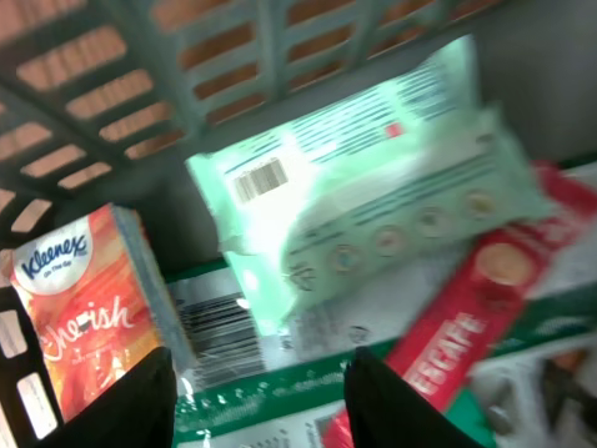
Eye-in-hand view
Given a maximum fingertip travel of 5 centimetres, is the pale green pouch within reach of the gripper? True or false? false
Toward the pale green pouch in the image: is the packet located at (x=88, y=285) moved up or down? up
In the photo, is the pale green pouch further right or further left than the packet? right
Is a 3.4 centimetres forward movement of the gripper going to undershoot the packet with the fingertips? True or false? true
